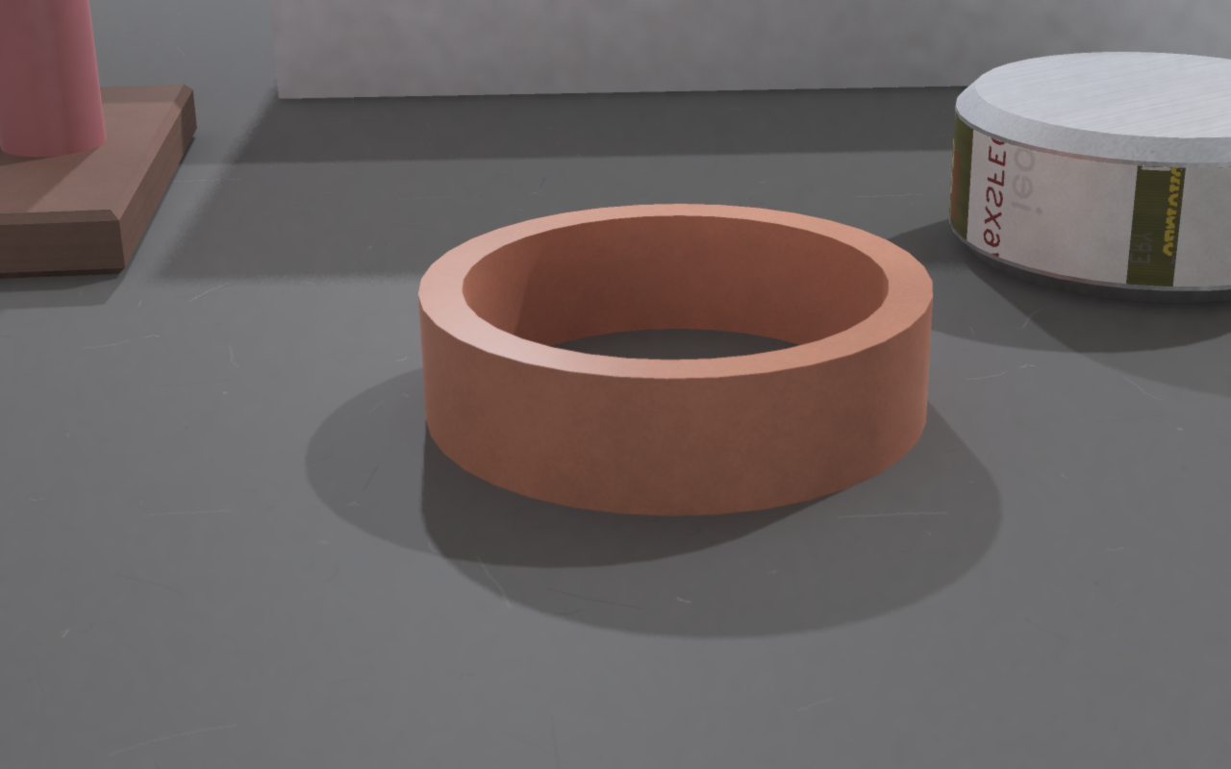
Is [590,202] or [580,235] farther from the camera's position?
[590,202]

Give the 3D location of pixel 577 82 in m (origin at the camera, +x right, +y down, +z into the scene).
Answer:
(-0.011, -0.091, 0.552)

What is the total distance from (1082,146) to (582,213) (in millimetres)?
102

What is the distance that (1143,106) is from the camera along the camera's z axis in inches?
15.37

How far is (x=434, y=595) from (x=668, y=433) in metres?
0.046

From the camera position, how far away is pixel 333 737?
0.240 metres

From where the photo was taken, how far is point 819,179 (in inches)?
18.48

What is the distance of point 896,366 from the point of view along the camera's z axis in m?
0.306

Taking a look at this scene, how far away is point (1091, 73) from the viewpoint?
16.46 inches

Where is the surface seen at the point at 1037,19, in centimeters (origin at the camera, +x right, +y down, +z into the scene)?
(12.5, -10.8, 54.7)

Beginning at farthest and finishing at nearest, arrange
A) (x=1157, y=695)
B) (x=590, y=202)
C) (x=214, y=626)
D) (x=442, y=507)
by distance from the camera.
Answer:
(x=590, y=202) > (x=442, y=507) > (x=214, y=626) > (x=1157, y=695)

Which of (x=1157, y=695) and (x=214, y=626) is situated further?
(x=214, y=626)

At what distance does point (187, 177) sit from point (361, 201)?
5.4cm

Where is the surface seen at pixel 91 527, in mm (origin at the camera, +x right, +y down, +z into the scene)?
(-84, 23, 297)

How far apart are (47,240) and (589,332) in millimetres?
126

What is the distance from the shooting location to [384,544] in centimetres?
28.9

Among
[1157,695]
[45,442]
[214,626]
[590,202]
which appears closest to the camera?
[1157,695]

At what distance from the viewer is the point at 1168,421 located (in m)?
0.328

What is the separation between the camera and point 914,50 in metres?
0.550

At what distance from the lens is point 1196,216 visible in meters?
0.369

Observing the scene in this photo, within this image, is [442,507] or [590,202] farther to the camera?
[590,202]

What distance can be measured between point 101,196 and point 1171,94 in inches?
9.34

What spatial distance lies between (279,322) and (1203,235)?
0.619 ft
